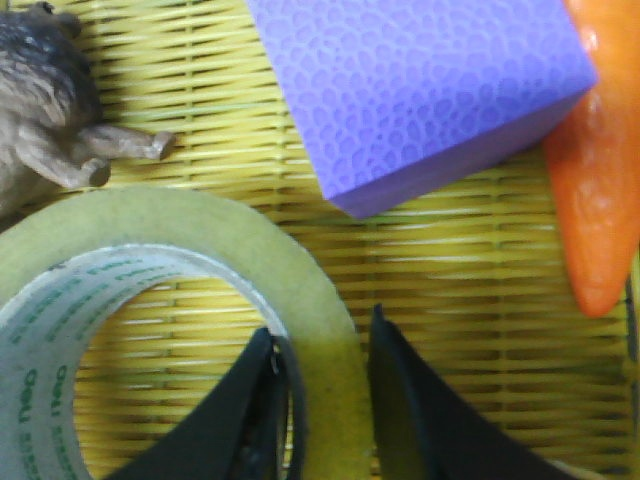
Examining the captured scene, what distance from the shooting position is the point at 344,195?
0.11 metres

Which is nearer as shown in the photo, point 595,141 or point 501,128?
point 501,128

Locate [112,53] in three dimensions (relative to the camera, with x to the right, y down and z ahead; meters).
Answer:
(-0.076, -0.065, 0.185)

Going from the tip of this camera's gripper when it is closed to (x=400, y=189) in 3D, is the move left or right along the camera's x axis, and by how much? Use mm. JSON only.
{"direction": "right", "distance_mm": 19}

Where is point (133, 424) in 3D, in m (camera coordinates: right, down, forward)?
(-0.060, 0.064, 0.163)

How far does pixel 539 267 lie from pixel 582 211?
2.4cm

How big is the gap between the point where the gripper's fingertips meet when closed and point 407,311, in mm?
49

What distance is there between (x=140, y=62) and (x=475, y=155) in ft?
0.42

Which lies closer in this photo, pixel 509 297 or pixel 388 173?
pixel 388 173

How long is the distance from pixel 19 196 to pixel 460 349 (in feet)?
0.48

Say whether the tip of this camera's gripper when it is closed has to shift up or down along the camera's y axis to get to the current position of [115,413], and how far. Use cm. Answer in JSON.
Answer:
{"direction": "down", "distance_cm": 2.9}

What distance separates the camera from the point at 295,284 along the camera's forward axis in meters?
0.11

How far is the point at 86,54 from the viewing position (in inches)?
7.32

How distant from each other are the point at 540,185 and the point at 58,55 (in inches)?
6.30

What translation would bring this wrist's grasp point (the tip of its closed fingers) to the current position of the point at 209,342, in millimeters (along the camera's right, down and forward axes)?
(-39, 6, 48)

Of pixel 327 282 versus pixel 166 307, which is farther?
pixel 166 307

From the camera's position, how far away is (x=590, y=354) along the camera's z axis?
5.81 inches

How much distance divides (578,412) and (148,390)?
134 mm

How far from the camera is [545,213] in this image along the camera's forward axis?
155 millimetres

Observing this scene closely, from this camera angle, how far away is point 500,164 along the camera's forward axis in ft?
0.52

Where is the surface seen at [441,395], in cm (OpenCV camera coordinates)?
(2.1, 2.8, 8.2)

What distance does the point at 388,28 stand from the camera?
109 mm

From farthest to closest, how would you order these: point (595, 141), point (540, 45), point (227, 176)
point (227, 176) > point (595, 141) > point (540, 45)

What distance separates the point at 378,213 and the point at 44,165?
0.10m

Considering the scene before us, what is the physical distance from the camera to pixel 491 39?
10.5 cm

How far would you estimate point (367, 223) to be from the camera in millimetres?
164

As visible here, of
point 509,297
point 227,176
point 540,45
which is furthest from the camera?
point 227,176
